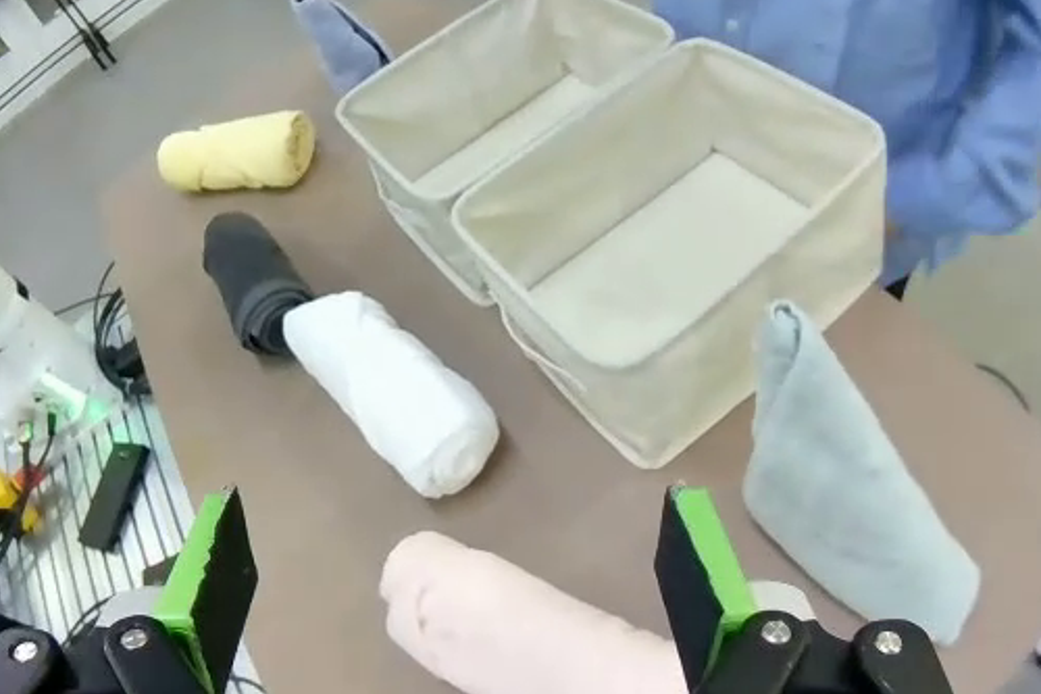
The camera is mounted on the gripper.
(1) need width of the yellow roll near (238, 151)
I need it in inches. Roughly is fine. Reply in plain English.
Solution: The true width of the yellow roll near (238, 151) is 3 inches.
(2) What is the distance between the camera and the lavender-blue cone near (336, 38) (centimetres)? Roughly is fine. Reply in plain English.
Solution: Relative to the camera, the lavender-blue cone near (336, 38) sits at a depth of 87 centimetres.
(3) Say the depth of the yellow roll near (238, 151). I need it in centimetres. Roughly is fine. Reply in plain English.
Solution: In camera coordinates, the yellow roll near (238, 151) has a depth of 90 centimetres.
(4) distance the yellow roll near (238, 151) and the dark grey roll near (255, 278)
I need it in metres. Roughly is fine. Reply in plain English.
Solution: The yellow roll near (238, 151) and the dark grey roll near (255, 278) sit about 0.25 metres from each other.
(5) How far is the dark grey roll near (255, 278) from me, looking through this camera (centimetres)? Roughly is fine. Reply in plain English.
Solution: The dark grey roll near (255, 278) sits 72 centimetres from the camera.
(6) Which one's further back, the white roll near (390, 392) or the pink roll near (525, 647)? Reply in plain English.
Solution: Depth comparison of the white roll near (390, 392) and the pink roll near (525, 647): the farther is the white roll.
